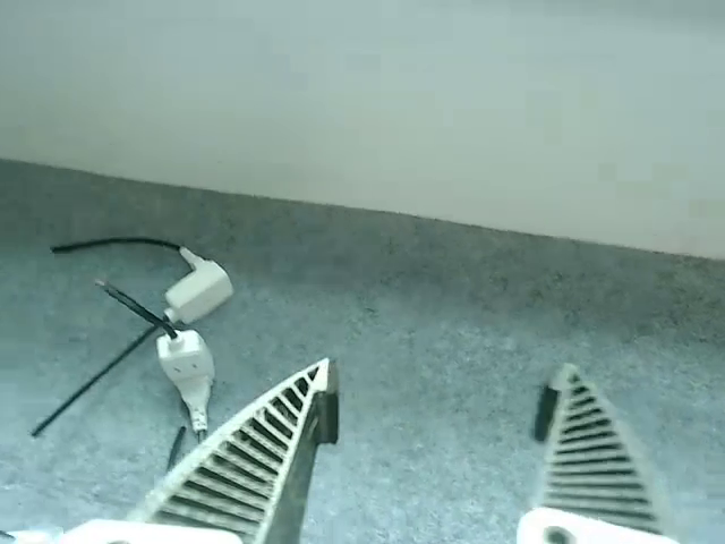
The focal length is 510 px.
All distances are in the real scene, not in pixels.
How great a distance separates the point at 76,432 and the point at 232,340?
0.409ft

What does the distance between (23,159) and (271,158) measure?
0.284 metres

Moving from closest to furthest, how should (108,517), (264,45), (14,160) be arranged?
(108,517) < (264,45) < (14,160)

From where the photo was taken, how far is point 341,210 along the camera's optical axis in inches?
19.74

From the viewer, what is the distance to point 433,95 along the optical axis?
412mm

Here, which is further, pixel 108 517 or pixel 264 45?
pixel 264 45

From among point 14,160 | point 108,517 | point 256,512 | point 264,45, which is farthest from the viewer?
point 14,160

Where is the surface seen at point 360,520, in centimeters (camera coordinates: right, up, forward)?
(-1.0, -16.2, 33.6)

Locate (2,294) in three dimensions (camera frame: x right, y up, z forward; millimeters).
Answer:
(-316, -18, 433)

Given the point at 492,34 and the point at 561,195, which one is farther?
the point at 561,195

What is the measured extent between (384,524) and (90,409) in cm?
23.0

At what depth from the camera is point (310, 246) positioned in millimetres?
475

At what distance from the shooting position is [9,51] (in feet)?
1.455

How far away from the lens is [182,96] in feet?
1.476

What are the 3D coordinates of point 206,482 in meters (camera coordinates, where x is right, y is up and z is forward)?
(-0.029, -0.036, 0.089)

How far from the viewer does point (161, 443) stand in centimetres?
36.7

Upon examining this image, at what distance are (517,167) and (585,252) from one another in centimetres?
10.3

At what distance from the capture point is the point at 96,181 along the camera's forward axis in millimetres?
518

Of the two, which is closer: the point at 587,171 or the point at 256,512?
the point at 256,512

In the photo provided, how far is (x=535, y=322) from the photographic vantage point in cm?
42.6

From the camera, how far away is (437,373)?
0.399 m

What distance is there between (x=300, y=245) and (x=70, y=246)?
0.679 ft

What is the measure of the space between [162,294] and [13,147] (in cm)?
26.3
